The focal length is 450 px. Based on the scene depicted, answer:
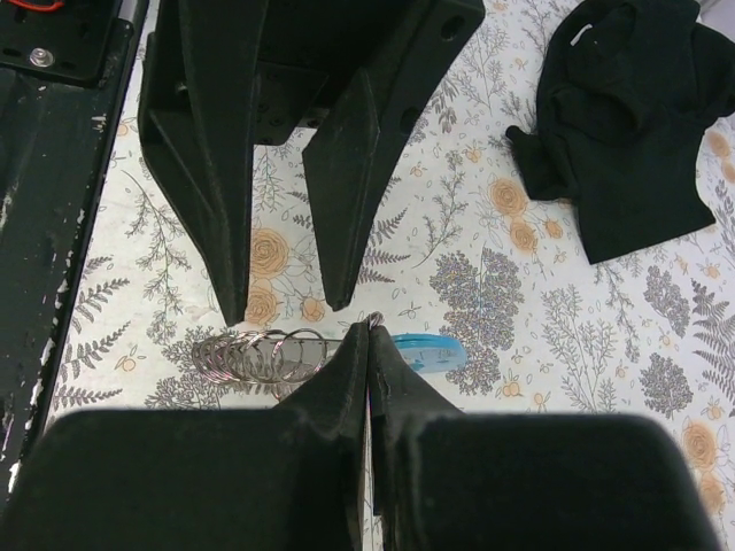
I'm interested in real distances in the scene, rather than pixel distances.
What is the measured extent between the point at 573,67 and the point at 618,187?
150 millimetres

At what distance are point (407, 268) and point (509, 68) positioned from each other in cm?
27.4

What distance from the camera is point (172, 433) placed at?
0.109 feet

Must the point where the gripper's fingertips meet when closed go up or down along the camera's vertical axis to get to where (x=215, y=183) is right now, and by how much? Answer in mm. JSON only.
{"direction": "up", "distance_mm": 48}

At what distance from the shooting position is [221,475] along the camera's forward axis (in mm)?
31

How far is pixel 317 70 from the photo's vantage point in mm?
159

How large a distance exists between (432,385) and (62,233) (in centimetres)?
27.7

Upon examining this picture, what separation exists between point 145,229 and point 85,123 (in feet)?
0.298

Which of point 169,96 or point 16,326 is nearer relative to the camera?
point 169,96

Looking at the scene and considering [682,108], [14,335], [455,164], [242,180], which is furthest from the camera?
[682,108]

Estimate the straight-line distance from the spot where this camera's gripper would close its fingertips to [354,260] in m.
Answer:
0.038

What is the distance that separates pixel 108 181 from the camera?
313 mm

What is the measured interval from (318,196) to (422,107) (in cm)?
5.9

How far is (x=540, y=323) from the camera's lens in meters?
0.391

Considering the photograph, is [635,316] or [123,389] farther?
[635,316]

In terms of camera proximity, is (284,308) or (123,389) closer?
(123,389)

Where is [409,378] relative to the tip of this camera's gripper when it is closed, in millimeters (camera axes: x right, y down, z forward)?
(9, 3, -51)

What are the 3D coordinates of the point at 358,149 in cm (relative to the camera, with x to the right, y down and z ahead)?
(-0.5, -4.7, 16.2)

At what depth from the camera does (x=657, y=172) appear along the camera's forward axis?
471 mm

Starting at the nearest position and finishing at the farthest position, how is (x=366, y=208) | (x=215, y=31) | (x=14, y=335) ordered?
1. (x=215, y=31)
2. (x=366, y=208)
3. (x=14, y=335)

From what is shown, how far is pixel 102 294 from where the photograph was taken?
29.0 centimetres

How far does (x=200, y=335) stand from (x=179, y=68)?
0.657ft

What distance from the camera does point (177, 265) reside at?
31.0 cm

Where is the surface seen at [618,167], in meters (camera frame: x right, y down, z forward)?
(0.249, -0.115, 0.450)

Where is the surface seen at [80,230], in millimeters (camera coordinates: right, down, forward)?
(-194, -34, 297)

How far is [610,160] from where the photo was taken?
0.449 metres

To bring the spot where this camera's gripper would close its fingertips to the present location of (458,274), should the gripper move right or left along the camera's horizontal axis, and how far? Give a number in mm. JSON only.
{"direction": "right", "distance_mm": 74}
